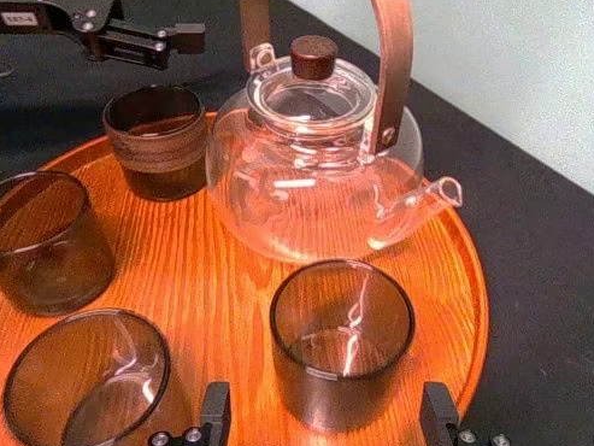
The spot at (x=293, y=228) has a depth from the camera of 283 mm.
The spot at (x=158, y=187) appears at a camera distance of 348 mm.
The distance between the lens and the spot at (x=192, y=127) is 329 mm.
